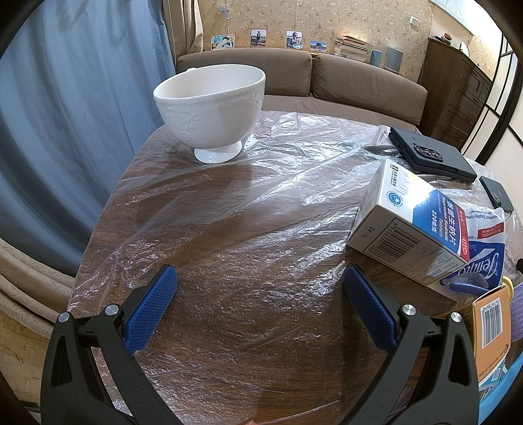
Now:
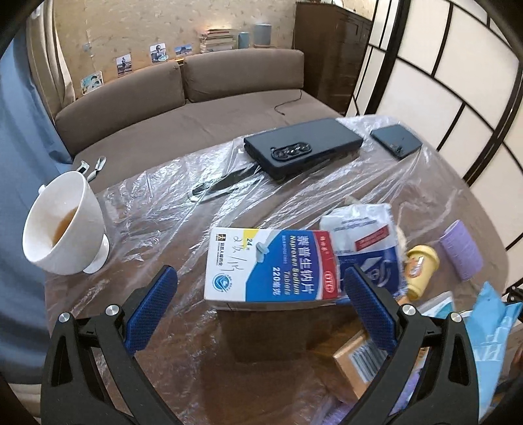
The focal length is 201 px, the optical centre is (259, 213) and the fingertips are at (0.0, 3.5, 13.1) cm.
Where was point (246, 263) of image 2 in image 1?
[413, 195]
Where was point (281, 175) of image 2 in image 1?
[418, 168]
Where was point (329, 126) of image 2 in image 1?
[455, 153]
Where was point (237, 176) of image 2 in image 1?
[383, 151]
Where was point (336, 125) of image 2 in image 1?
[459, 155]
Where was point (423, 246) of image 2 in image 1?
[507, 276]
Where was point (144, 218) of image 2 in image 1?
[290, 143]
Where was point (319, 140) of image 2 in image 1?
[448, 158]
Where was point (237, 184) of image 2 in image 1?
[383, 156]
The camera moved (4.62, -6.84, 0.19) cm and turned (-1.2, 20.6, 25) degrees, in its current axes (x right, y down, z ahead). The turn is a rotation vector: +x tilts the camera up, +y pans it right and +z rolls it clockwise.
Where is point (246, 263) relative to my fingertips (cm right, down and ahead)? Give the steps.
Match in image 1: (413, 195)
Lens distortion: too large to triangulate
Estimated depth ≈ 11.0 cm
Right of the camera = (x - centre x) * depth / focal length = (246 - 259) * 11.0 / 201 = -0.7 cm
Down from the camera = (y - centre y) * depth / focal length = (263 - 213) * 11.0 / 201 = 2.7 cm
From the fingertips = (right, down, depth) - fingertips = (-0.7, 2.7, 11.0) - (0.0, 3.5, 13.1) = (-0.7, -0.8, -2.1) cm
If I closed now, would that point be between the fingertips? maybe
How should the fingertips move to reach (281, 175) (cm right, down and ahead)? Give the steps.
Match in image 1: (418, 168)
Lens distortion: too large to triangulate
Estimated depth ≈ 20.3 cm
Right of the camera ≈ 2.3 cm
Down from the camera ≈ -4.0 cm
From the fingertips = (right, down, depth) - fingertips = (2.3, -4.0, 20.3) - (0.0, 3.5, 13.1) = (2.3, -7.5, 7.2) cm
If I closed now, would that point be between the fingertips? no
